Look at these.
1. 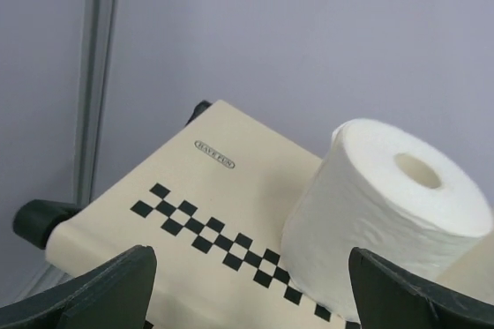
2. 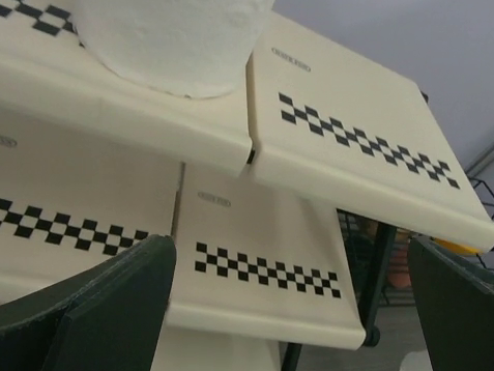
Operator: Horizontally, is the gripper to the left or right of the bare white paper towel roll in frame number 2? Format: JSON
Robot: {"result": "right"}
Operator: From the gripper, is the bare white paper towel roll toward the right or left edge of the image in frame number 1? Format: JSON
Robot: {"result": "right"}
